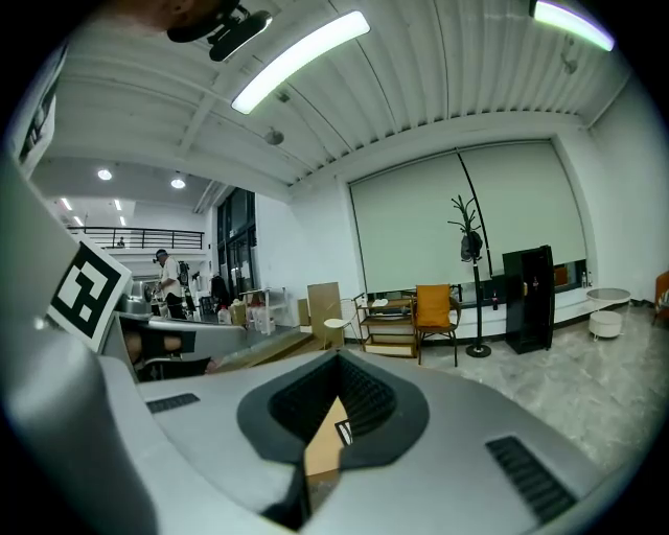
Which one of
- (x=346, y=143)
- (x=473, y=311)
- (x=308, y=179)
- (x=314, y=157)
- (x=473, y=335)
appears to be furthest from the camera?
(x=308, y=179)

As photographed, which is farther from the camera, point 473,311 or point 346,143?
point 346,143

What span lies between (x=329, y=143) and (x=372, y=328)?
2790 mm

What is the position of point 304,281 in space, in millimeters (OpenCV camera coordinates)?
(-579, 166, 2841)

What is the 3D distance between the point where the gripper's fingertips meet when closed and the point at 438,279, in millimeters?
2263

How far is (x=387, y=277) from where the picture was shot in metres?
2.273

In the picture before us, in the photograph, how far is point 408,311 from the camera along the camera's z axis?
2.094 metres

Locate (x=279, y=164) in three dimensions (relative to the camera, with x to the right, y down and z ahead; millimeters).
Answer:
(-918, -1746, 2179)

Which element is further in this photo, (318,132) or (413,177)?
(413,177)

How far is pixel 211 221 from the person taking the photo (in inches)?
209.64

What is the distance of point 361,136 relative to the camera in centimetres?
183.5

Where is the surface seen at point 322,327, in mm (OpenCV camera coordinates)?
(-238, 935, 2593)

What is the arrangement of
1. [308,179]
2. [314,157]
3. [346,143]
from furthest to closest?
[308,179] → [314,157] → [346,143]

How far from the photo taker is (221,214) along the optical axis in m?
5.497

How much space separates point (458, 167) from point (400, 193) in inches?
36.89

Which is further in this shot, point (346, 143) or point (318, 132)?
point (346, 143)

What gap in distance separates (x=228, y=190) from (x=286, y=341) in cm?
592.7

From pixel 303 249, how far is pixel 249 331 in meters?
1.904

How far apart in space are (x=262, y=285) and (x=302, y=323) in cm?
143.8

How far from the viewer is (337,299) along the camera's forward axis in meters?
2.488

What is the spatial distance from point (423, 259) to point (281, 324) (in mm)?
2754

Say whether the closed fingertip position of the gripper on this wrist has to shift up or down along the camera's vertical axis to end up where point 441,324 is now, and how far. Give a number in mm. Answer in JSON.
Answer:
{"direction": "down", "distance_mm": 518}

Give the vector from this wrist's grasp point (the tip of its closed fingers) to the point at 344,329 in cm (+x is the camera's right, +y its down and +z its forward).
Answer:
(13.5, 86.7, 234.8)

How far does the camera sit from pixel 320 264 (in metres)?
2.662

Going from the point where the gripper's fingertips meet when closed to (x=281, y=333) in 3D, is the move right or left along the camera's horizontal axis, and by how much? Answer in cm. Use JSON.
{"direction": "left", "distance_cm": 91.4}

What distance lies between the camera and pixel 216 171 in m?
1.657

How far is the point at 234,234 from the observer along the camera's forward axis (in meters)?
4.717
